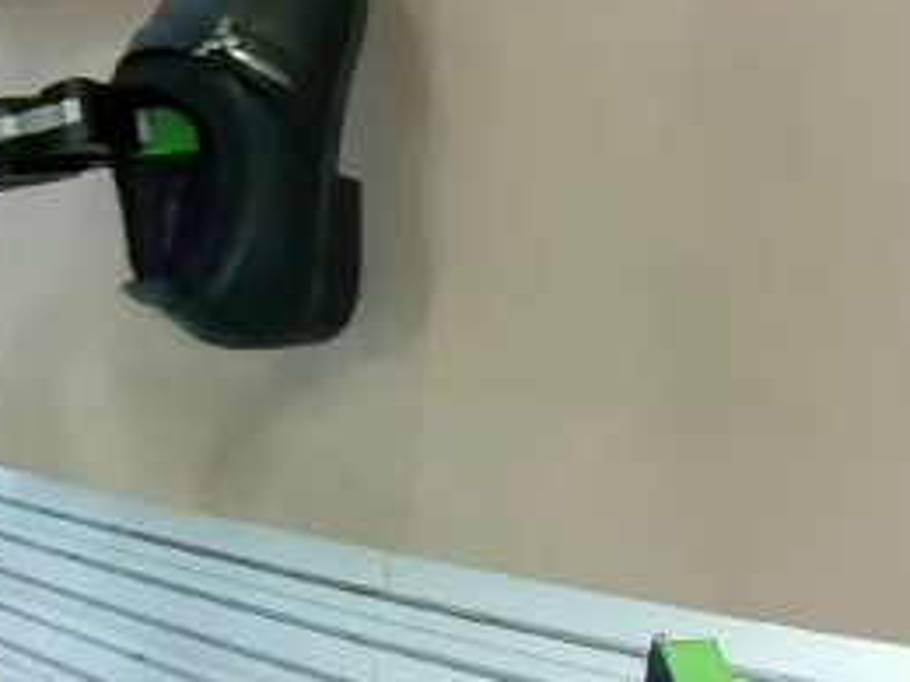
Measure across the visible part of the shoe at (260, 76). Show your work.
Actual size ≈ 10.6 cm
Opposite edges: (117, 73), (351, 79)
Size in pixels = √((351 − 117)² + (79 − 73)²) = 234 px
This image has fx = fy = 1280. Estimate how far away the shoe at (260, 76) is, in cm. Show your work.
Depth = focal length × actual size ÷ size in pixels = 1280 × 10.6 ÷ 234 = 58.0 cm
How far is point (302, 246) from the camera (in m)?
0.550
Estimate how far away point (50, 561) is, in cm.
100.8
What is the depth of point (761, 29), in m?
0.482
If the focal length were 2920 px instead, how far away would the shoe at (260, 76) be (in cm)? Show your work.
Depth = focal length × actual size ÷ size in pixels = 2920 × 10.6 ÷ 234 = 132.3 cm
